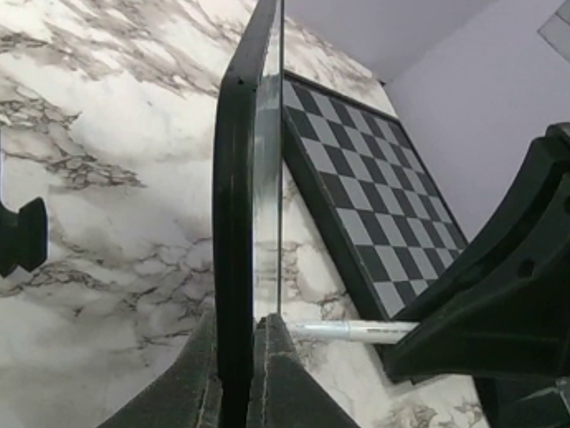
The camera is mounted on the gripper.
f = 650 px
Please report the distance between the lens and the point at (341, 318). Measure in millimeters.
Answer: Roughly 494 mm from the viewpoint.
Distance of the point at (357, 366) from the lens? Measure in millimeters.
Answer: 475 mm, roughly.
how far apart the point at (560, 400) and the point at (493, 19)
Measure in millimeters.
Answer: 568 mm
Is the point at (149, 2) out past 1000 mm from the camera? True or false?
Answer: False
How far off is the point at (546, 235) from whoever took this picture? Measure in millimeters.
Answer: About 265 mm from the camera.
